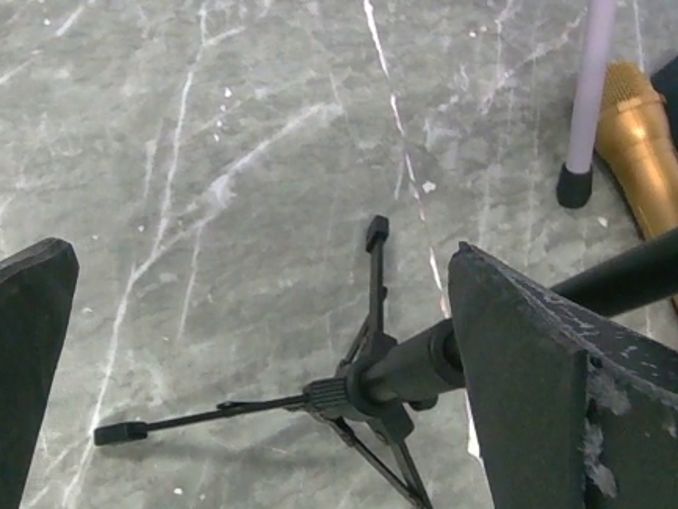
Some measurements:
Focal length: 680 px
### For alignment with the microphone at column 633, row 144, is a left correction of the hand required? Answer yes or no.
No

